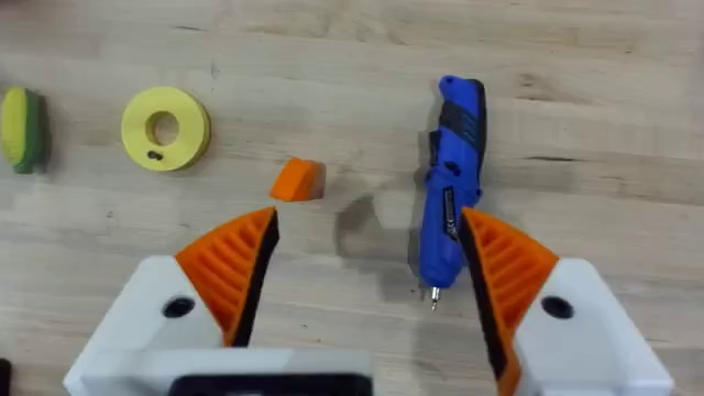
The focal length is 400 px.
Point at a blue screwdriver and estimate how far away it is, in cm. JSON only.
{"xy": [458, 139], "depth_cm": 37.4}
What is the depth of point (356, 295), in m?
0.417
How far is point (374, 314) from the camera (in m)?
0.416
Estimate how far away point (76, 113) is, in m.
0.436
